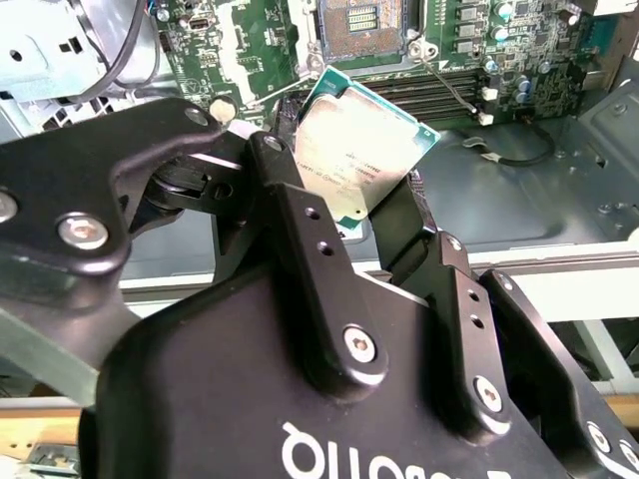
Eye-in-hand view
what depth is pixel (604,188) at
Give it in cm. -> ~23.3 centimeters.
How far does pixel (538,283) lie from the point of view of this shot? Give it in cm. -> ~21.8 centimeters.
Measure the straight-line distance from pixel (489,416) to pixel (166,138). Give it in cm. -> ~8.9 centimeters.
the depth at pixel (475,246)? Give it in cm. -> ~23.0 centimeters.
Looking at this photo, what's the depth of pixel (53,190)? Give it in cm. -> ~6.5 centimeters.
Compute the depth of pixel (489,416) in camera coordinates. Give it in cm. -> ~6.9 centimeters.
What is the distance between the camera and pixel (305,384)? Give it in cm. -> ~6.5 centimeters.
What's the depth to pixel (166,138)? Give it in cm. -> ~9.2 centimeters.
